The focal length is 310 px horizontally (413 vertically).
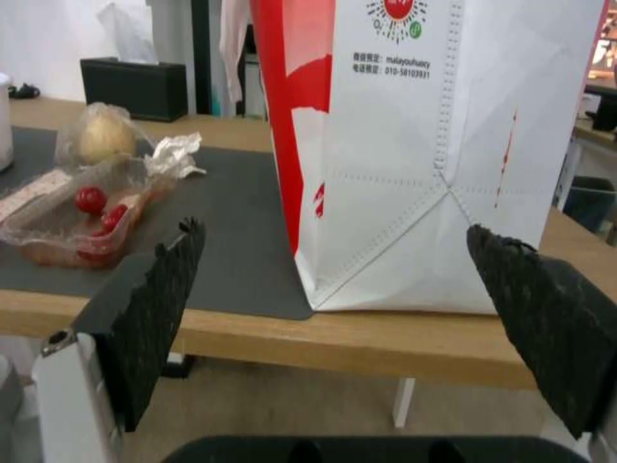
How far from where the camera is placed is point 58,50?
839 mm

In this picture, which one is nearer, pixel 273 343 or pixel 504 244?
pixel 504 244

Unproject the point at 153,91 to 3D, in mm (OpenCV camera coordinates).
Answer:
(-371, -250, 740)

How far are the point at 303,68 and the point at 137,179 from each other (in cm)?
34.1

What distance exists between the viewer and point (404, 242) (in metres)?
0.258

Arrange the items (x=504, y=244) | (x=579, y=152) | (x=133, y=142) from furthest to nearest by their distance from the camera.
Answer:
(x=579, y=152), (x=133, y=142), (x=504, y=244)

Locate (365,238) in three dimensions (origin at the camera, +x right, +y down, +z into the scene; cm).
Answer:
(4.6, 0.4, 26.0)

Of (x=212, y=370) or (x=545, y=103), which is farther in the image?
(x=212, y=370)

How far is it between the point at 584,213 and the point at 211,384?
152.4cm

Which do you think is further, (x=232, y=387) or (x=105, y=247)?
(x=232, y=387)

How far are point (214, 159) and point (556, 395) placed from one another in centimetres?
57.4

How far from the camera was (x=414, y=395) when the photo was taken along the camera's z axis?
1.218m

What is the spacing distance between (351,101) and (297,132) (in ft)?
0.162

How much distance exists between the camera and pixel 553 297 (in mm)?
82

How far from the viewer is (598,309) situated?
0.075 metres

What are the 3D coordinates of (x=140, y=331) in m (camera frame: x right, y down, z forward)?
(-0.047, 0.021, 0.086)

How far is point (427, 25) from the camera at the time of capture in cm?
22.6

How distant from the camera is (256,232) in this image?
0.382 metres

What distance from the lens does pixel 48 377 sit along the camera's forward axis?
0.065m

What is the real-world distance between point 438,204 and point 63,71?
1.040 metres

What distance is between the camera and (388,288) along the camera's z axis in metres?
0.269

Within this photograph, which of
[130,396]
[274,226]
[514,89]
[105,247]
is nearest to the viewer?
[130,396]

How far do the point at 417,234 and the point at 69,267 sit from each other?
13.26 inches
